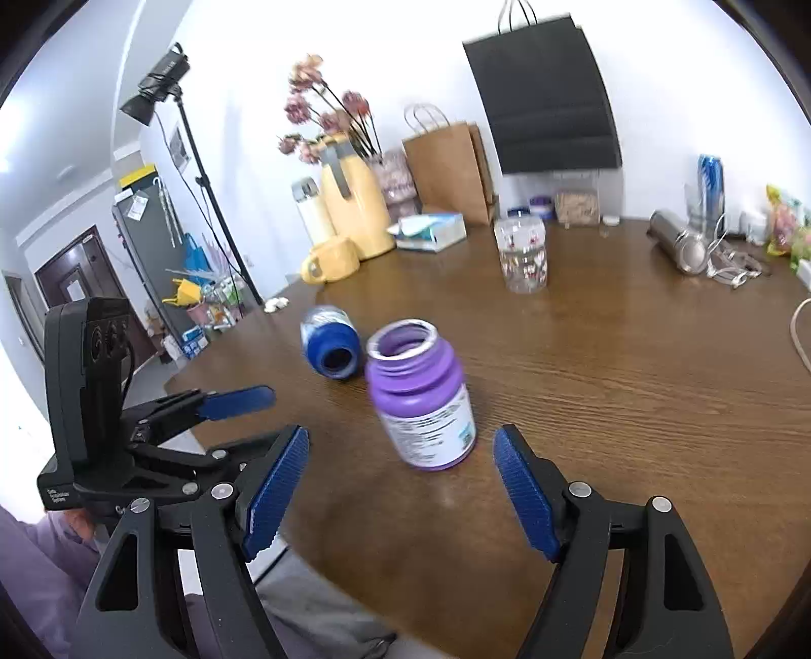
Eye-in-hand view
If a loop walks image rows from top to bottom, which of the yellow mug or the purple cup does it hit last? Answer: the purple cup
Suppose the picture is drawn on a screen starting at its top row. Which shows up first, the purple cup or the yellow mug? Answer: the yellow mug
